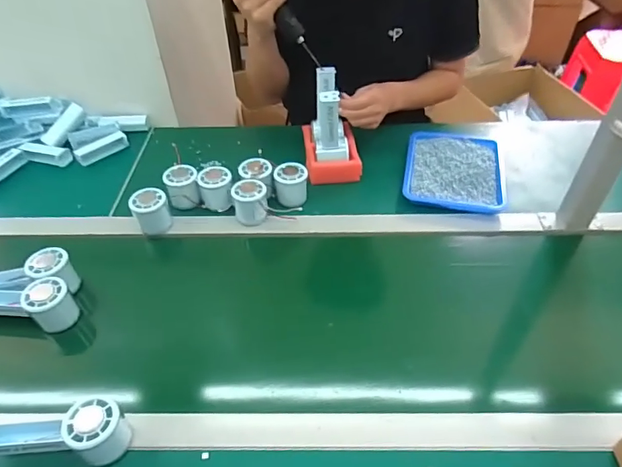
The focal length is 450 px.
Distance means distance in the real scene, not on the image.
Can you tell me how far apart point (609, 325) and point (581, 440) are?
1.21m

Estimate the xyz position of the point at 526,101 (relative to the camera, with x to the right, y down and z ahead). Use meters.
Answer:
(0.860, -0.528, 1.821)

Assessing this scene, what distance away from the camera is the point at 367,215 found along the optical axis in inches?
30.37

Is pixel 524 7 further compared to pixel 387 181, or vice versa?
pixel 524 7

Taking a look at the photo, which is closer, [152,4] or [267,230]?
[267,230]

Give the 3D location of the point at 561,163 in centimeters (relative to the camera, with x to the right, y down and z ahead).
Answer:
(46.8, -13.0, 84.9)

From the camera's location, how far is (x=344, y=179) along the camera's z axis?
2.744 ft

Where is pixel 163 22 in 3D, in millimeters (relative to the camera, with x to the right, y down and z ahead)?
(-294, -421, 915)

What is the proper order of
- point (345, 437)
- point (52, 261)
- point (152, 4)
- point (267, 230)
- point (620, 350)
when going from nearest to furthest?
point (345, 437) → point (52, 261) → point (267, 230) → point (152, 4) → point (620, 350)

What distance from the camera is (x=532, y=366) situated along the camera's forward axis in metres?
1.68

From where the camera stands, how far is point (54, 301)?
605mm

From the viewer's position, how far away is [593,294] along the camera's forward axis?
1.50 m

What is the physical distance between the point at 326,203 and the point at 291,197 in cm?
7.2

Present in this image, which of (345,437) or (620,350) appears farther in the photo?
(620,350)

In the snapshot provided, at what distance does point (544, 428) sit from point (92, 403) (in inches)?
20.31

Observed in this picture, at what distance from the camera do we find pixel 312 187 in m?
0.85

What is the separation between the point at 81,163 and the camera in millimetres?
910

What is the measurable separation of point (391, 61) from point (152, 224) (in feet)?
1.89

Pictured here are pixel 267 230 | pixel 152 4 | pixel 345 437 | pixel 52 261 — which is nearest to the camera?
pixel 345 437

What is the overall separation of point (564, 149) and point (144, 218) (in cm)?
78.5

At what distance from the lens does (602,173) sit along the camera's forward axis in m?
0.67

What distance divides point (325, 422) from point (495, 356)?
61.5cm

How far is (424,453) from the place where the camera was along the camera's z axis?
49.9 cm
